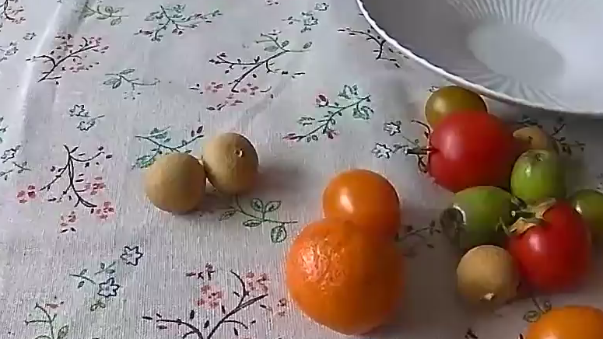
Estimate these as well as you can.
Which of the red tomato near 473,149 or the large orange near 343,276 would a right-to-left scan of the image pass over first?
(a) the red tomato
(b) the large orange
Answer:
(a) the red tomato
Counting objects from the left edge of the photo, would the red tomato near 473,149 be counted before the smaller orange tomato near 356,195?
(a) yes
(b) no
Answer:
(b) no
